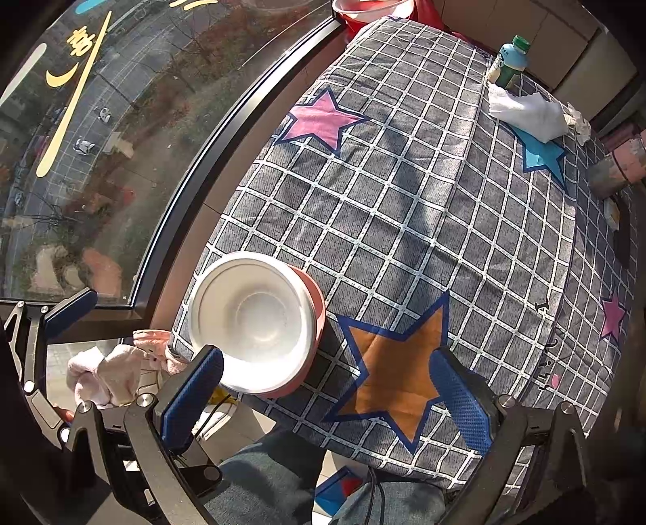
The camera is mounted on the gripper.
How far off is the table at (403, 194) from whoever took this picture? (in mm)
=> It's roughly 281 millimeters from the lens.
From the camera, how far is the white bowl at (252, 320)? (in mm)
=> 258 millimeters, roughly.
Find the distance between point (229, 321) and the camera. (in mm)
=> Somewhere near 252 millimeters.
Estimate the camera's range to point (407, 125). (in mm)
=> Close to 287 millimeters.
Tell me the distance from the camera to point (349, 354). (in mm)
=> It's about 265 millimeters away.
I'd like the distance from the camera to point (340, 288). (in mm)
=> Depth: 275 millimeters.
How far off is point (308, 267) from whoever took this picture? (in mm)
=> 281 millimeters.
